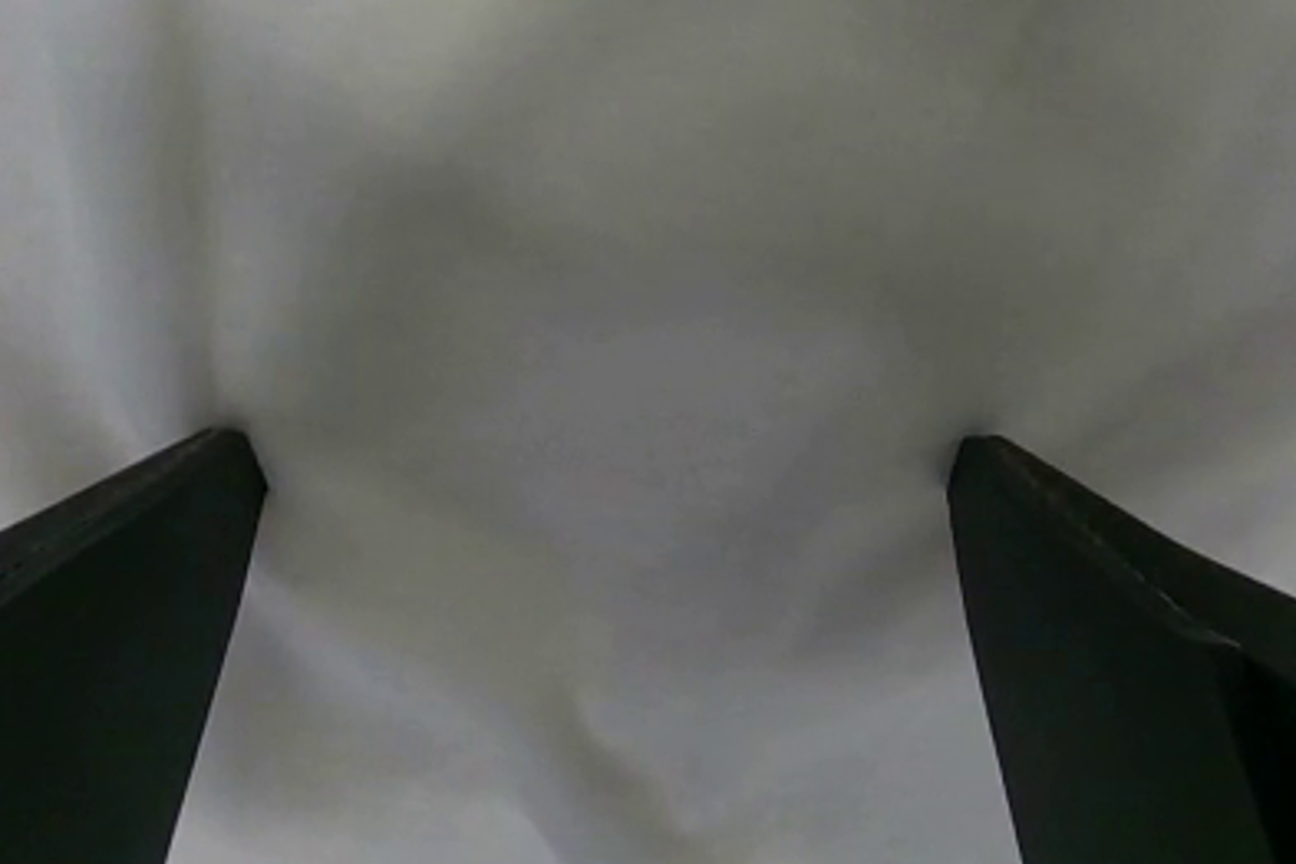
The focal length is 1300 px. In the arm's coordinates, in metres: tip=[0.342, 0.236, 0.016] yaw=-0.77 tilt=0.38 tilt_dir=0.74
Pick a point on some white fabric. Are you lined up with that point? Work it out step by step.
White fabric: pixel (608, 28)
Going straight down, the gripper lands at: (598, 457)
Gap right in the picture ≈ 0.002 m
Gap up in the picture ≈ 0.051 m
Picture right, in the arm's axes = (cos(yaw), sin(yaw)) = (cos(-0.77), sin(-0.77)) = (0.718, -0.696)
Picture up, in the arm's axes = (-sin(yaw), cos(yaw)) = (0.696, 0.718)
Move = gap right × picture right + gap up × picture up = 0.002 × (0.718, -0.696) + 0.051 × (0.696, 0.718) = (0.037, 0.035) m
Goal = tip + move = (0.342, 0.236) + (0.037, 0.035) = (0.379, 0.271) m
Length of the move = √(0.037² + 0.035²) = 0.051 m
Lined up (within 0.02 m)? 0.051 ≥ 0.02, so no
